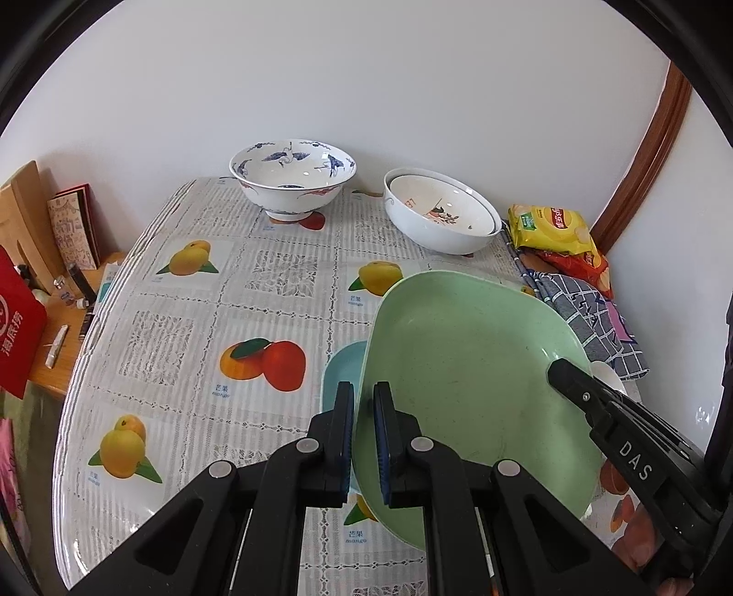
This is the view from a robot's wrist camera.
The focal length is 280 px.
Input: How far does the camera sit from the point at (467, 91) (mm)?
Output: Looks like 335 mm.
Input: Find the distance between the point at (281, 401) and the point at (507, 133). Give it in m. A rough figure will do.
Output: It comes to 0.57 m.
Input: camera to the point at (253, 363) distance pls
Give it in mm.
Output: About 252 mm from the camera.
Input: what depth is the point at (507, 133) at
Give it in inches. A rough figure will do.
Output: 15 in from the camera.
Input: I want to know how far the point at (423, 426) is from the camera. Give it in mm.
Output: 132 mm or so.
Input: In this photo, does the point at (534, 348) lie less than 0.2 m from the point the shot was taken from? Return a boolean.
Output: True
